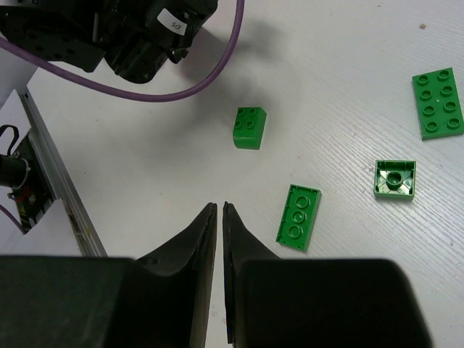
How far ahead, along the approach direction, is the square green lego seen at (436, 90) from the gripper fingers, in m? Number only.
0.148
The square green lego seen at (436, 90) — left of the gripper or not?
no
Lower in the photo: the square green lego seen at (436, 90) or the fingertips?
the fingertips
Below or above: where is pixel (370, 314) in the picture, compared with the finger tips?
below
